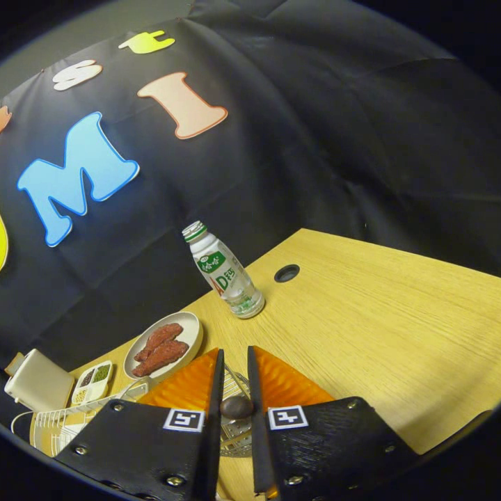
In reality, the small plastic drink bottle is 5.9 cm wide.
The direct distance between the divided tray located at (92, 383) and the pale oval dish located at (189, 328) works out to 30.0 cm.
Between the pale oval dish and the small plastic drink bottle, the lens is nearest to the small plastic drink bottle.
The distance between the lens and the light wooden table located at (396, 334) is 18.6 cm.
